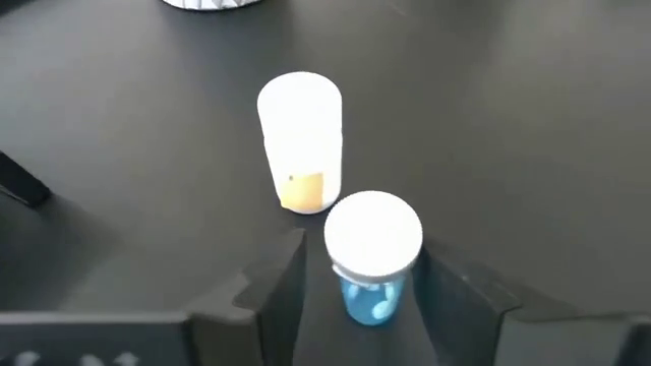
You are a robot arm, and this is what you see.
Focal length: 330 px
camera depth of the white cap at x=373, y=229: 9.6 cm
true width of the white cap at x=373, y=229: 2.8 cm
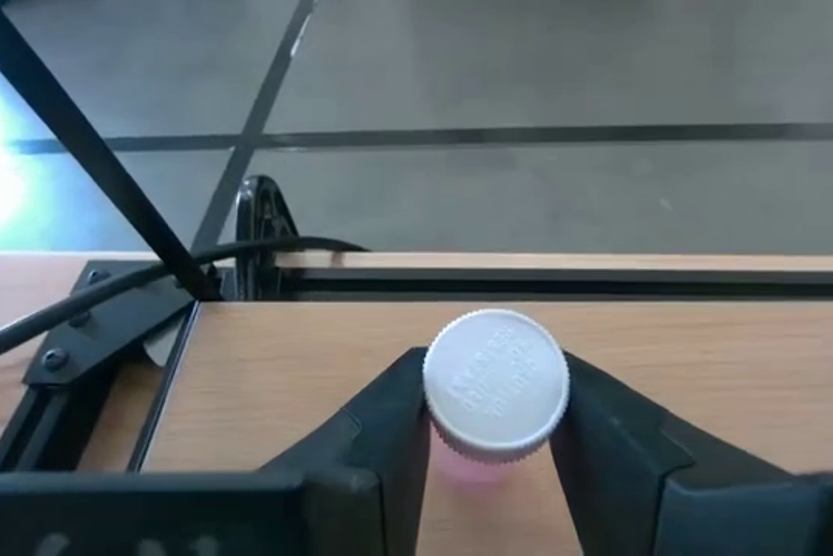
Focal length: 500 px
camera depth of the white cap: 9.0 cm
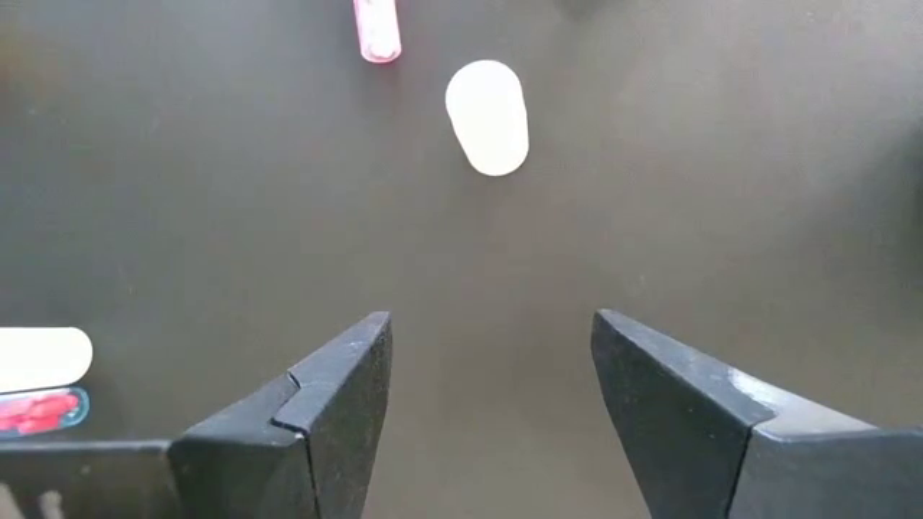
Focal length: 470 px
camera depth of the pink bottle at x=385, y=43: 25.8 cm
